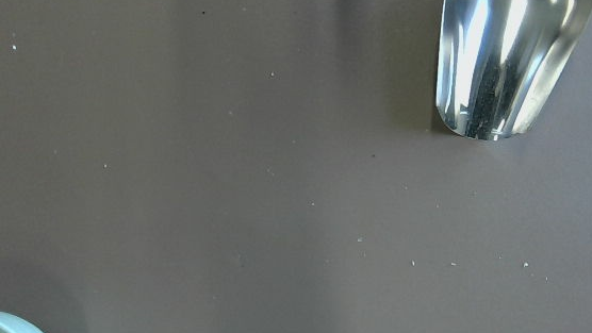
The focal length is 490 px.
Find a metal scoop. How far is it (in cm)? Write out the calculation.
Position in the image: (511, 23)
Edges: (440, 17), (579, 37)
Span in the image = √((579 − 440)² + (37 − 17)²) = 140 px
True span ≈ 9.2 cm
Distance = focal length × true span / span in the image = 490 × 9.2 / 140 = 32.2 cm
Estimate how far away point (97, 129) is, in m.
0.369
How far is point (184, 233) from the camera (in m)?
0.366
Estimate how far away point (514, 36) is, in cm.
33.2
